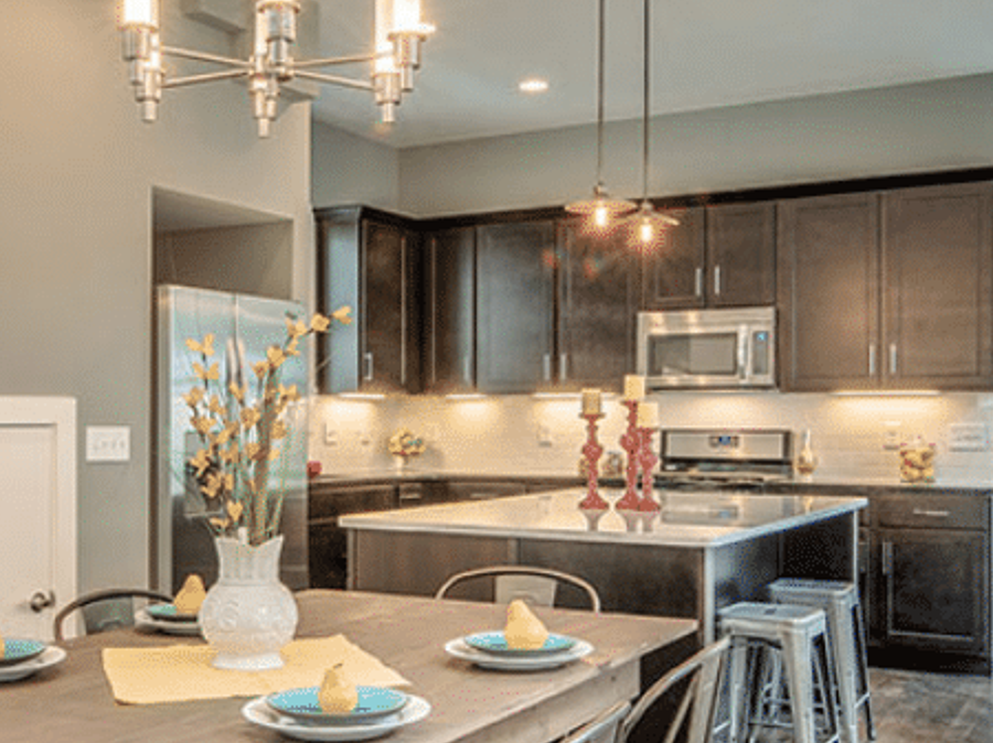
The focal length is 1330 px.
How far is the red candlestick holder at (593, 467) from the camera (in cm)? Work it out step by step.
Edge pixels: (594, 398), (593, 521)
True size: about 44.3 cm
Size in pixels = sqrt((594 - 593)^2 + (521 - 398)^2) = 123 px
Distance = focal length * true size / size in pixels = 1330 * 44.3 / 123 = 479.0 cm
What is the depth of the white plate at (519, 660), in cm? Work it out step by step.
Edge pixels: (445, 652), (591, 653)
True size: about 26.7 cm
Size in pixels = sqrt((591 - 445)^2 + (653 - 652)^2) = 146 px
Distance = focal length * true size / size in pixels = 1330 * 26.7 / 146 = 243.2 cm
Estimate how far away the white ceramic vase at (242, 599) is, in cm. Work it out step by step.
Edge pixels: (242, 528), (242, 671)
True size: about 25.8 cm
Size in pixels = 671 - 528 = 143 px
Distance = focal length * true size / size in pixels = 1330 * 25.8 / 143 = 240.0 cm
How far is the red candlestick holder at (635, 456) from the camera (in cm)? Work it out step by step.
Edge pixels: (640, 401), (637, 511)
True size: about 38.7 cm
Size in pixels = sqrt((640 - 637)^2 + (511 - 401)^2) = 110 px
Distance = focal length * true size / size in pixels = 1330 * 38.7 / 110 = 467.9 cm
